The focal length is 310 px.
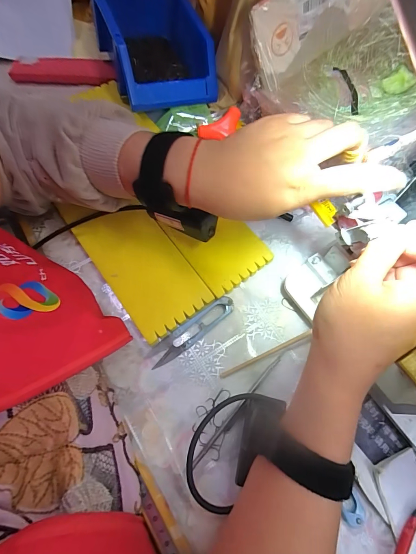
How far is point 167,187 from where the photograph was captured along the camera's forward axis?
9.69 inches

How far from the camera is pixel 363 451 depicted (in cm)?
26.9

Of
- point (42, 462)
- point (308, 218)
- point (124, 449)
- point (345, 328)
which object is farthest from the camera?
point (308, 218)

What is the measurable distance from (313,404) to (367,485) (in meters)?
0.14

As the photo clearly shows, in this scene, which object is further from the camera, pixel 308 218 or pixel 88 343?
pixel 308 218

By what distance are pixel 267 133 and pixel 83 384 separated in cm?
24.1

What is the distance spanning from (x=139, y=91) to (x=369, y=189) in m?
0.32

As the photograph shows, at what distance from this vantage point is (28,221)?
1.197ft

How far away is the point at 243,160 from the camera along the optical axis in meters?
0.23

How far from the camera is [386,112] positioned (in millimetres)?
339

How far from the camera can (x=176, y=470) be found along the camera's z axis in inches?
10.78

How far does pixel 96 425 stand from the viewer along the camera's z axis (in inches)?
9.71

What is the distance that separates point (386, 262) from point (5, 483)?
10.35 inches

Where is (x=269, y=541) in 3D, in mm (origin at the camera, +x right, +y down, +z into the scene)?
(37, 158, 183)

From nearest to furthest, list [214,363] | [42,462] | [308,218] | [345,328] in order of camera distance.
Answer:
[345,328]
[42,462]
[214,363]
[308,218]

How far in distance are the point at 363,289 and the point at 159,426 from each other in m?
0.22

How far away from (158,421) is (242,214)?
20.1cm

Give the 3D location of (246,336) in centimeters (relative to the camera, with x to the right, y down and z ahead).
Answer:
(4.1, 6.1, 31.5)

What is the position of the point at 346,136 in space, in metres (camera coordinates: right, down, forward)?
(0.103, -0.104, 0.220)

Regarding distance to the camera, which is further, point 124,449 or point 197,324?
point 197,324

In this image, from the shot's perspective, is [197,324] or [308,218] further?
[308,218]

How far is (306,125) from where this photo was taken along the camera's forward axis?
0.23m

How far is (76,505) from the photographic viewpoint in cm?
19.5
